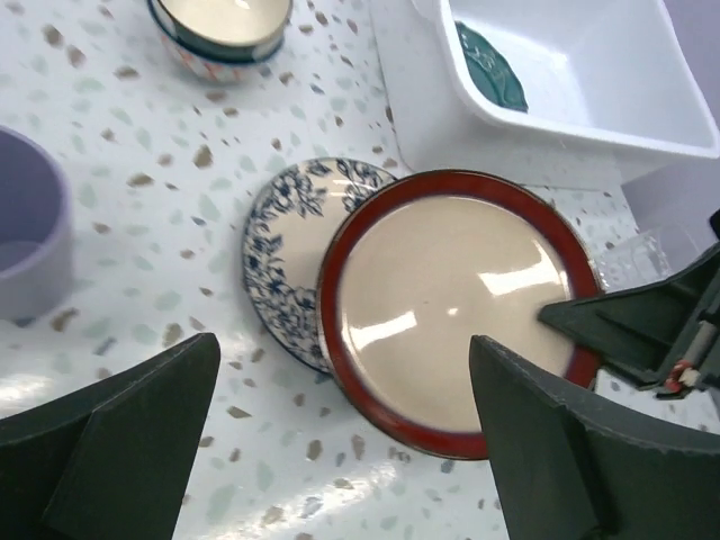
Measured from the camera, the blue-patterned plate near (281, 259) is 38.8 centimetres away.
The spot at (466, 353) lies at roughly 30.9 centimetres from the camera.
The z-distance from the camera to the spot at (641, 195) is 70.5 centimetres.
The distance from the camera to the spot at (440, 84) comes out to 39.4 centimetres.
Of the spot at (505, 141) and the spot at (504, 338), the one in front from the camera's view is the spot at (504, 338).
